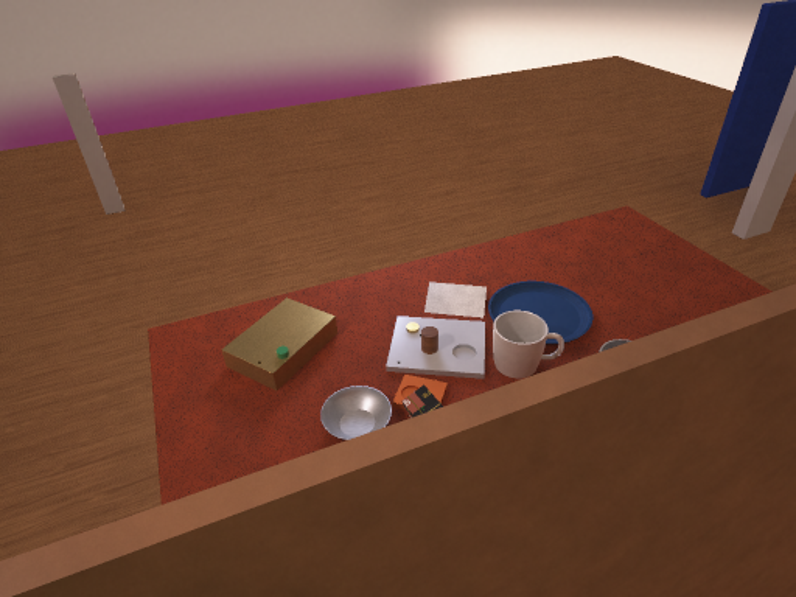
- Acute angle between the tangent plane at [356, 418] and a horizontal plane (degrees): 0
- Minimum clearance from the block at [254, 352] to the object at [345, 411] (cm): 11.0
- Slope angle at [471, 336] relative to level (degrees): 1
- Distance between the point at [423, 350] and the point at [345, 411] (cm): 19.1
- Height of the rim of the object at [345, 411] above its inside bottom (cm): 2.7
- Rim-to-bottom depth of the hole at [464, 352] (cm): 0.9
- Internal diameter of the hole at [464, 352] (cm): 4.5
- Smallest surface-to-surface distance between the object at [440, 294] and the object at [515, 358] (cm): 10.2
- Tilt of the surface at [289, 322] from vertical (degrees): 90
